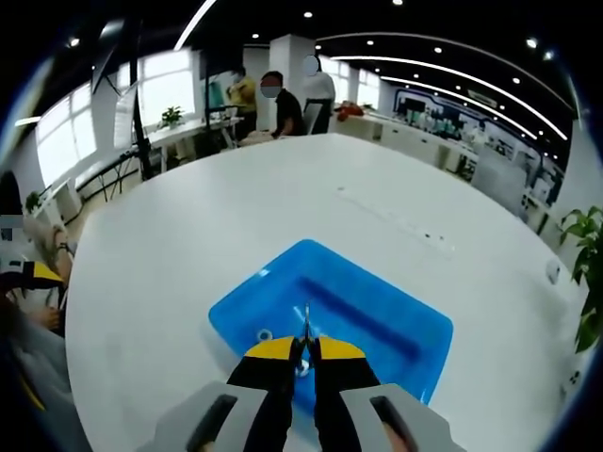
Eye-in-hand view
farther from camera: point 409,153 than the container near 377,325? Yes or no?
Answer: Yes.
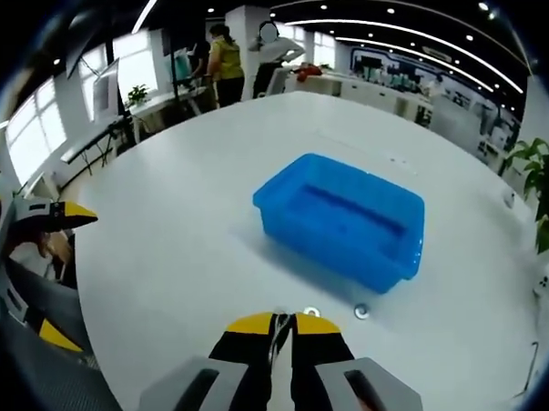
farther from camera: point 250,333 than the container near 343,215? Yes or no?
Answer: No.
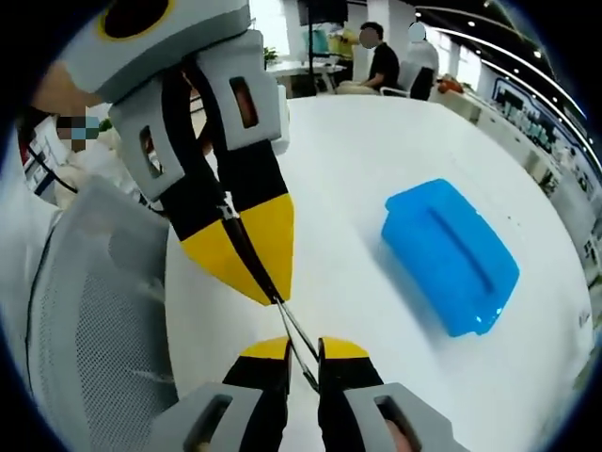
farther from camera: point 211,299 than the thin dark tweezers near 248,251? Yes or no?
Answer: Yes.
